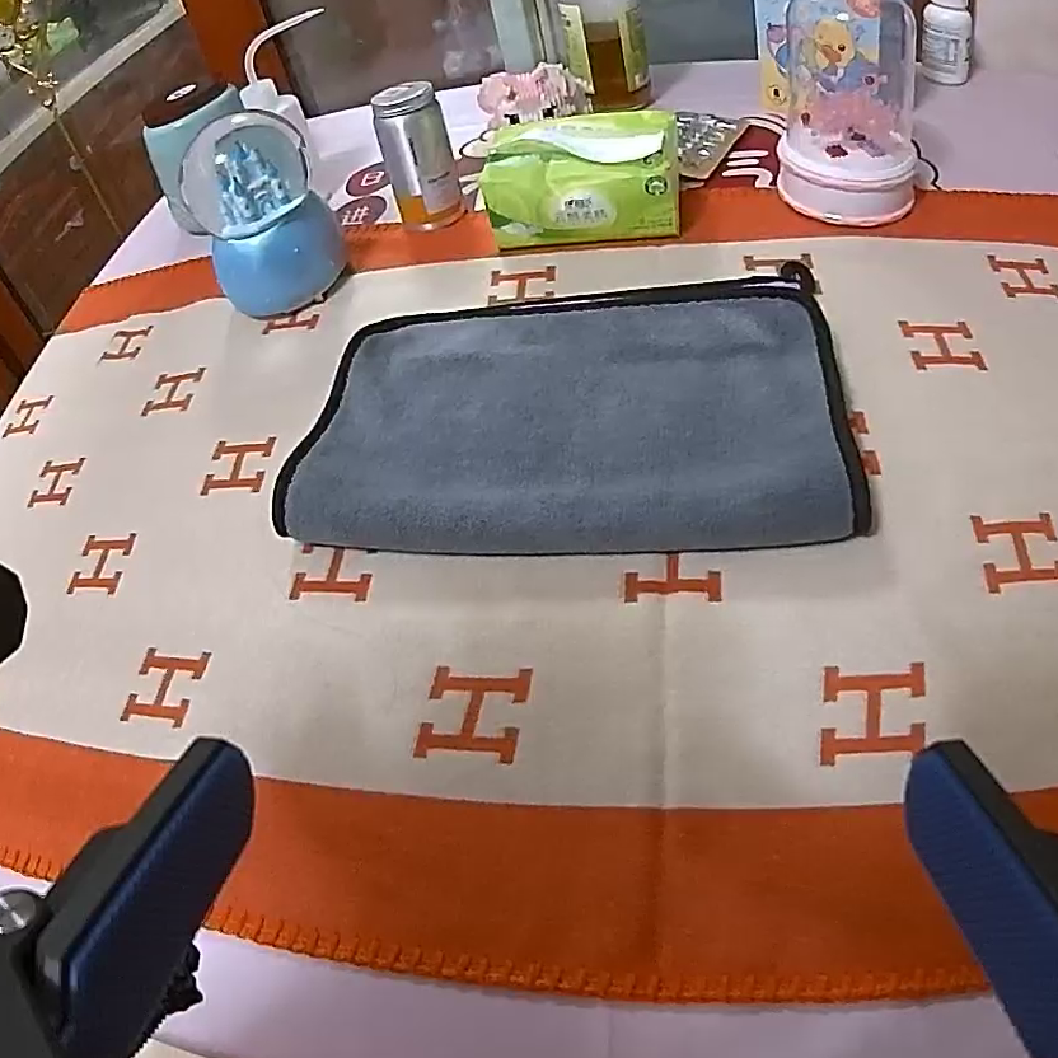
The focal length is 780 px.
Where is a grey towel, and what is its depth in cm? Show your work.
Pixel: (678, 415)
Endpoints: (279, 474), (843, 398)
Apparent size = √((843 − 279)² + (474 − 398)²) = 569 px
Actual size ≈ 29.6 cm
Depth = focal length × actual size / apparent size = 780 × 29.6 / 569 = 40.6 cm
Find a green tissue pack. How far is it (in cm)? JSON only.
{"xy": [579, 179], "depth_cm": 48.5}
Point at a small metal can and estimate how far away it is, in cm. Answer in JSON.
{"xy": [410, 127], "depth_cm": 51.2}
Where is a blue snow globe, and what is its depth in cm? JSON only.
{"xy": [275, 242], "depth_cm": 49.2}
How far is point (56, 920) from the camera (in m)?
0.067
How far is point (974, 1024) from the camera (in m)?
0.219
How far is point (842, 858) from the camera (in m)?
0.271
